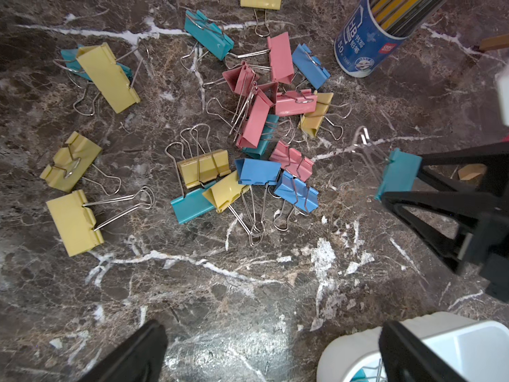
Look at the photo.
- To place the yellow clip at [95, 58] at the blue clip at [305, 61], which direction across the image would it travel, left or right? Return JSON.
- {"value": "right"}
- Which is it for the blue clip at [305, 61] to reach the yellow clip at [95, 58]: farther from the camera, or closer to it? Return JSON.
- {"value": "closer"}
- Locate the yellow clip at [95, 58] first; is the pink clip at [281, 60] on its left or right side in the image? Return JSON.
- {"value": "right"}
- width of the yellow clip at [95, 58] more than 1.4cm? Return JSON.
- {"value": true}
